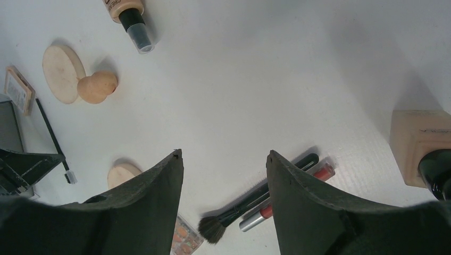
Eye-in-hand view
Q: To keep the tan bottle located at [126, 10] in the shot while discarding one half, right or left, which half goes?
A: right
Q: To get the tan bottle located at [126, 10] closer to the gripper, should someone slide it left or right in the camera image?
A: right
